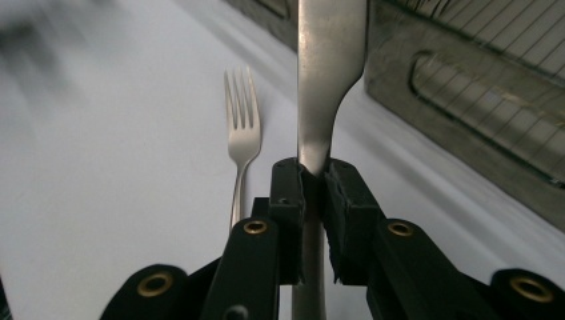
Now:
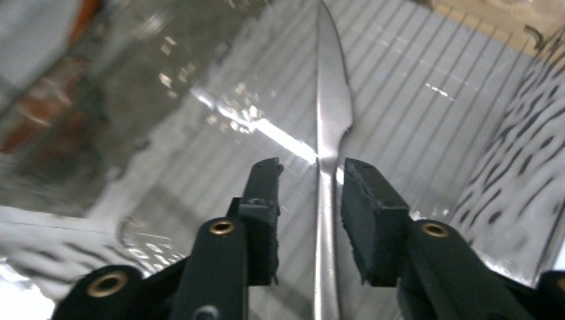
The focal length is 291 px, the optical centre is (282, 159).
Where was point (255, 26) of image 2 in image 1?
out of view
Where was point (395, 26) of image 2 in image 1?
out of view
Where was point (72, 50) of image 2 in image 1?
out of view
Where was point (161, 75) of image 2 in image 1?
out of view
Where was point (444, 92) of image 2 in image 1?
out of view
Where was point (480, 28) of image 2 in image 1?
out of view
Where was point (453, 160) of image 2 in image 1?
out of view
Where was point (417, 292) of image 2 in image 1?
on the gripper
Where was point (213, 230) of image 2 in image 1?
on the gripper
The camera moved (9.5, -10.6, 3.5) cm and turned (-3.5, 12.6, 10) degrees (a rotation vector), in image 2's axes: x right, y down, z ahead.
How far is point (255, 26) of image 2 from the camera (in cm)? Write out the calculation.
In image 1: out of view, so can't triangulate
Depth by eye: about 19.4 cm
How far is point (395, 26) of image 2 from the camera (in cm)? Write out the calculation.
In image 1: out of view, so can't triangulate
Depth by eye: about 19.3 cm
